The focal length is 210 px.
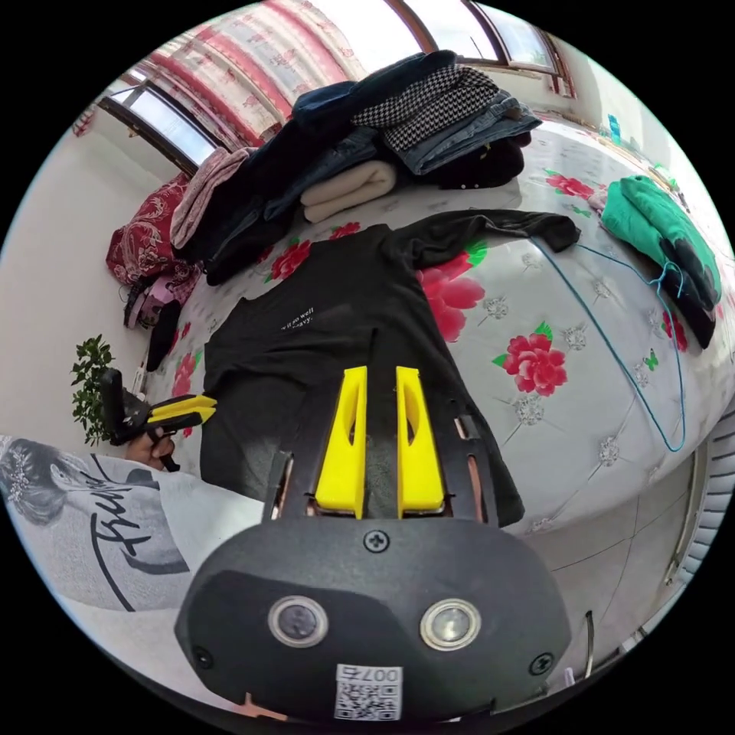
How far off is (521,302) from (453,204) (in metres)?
0.27

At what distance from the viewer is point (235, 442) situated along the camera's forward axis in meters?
0.33

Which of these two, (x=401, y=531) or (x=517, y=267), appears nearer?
(x=401, y=531)

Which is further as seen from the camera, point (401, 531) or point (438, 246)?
point (438, 246)

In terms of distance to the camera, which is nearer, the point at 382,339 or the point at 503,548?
the point at 503,548

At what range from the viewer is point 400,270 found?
0.28 metres

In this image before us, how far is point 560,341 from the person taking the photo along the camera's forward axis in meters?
0.19

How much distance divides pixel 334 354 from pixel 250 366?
7.28 inches

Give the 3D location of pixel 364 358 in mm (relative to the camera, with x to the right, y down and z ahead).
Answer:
(-6, -21, 280)

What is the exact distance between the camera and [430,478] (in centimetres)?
6.4

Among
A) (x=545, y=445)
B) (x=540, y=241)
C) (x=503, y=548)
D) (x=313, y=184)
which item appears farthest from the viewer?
(x=313, y=184)

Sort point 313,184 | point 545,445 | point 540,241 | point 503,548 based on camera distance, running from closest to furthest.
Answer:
1. point 503,548
2. point 545,445
3. point 540,241
4. point 313,184

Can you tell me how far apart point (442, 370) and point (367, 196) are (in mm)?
466

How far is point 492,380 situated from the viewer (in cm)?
21.4

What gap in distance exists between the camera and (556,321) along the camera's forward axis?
199 mm

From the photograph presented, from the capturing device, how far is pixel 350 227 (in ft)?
1.38

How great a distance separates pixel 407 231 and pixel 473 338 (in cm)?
19.8

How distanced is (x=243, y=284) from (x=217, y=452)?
1.528 feet

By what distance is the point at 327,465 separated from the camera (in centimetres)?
7.0

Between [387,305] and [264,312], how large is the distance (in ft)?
0.95

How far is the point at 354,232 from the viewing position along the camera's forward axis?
0.41 m

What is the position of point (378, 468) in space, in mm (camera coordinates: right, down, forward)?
(10, 104, 225)

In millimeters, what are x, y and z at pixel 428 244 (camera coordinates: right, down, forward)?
(90, -197, 286)
